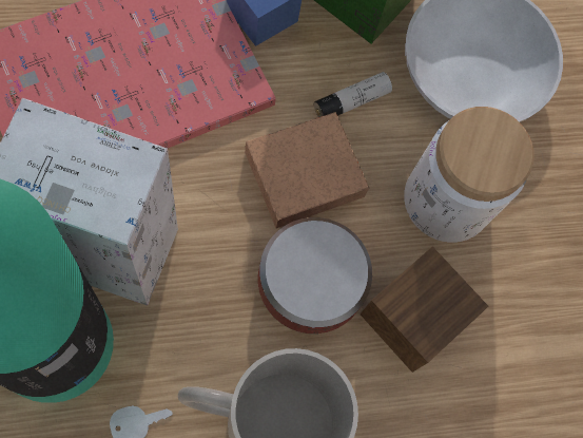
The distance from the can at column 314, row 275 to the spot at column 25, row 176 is 9 inches.
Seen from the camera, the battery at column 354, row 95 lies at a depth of 27 inches.
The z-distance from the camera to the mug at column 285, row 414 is 25 inches.
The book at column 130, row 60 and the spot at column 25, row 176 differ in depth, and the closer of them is the spot at column 25, row 176.
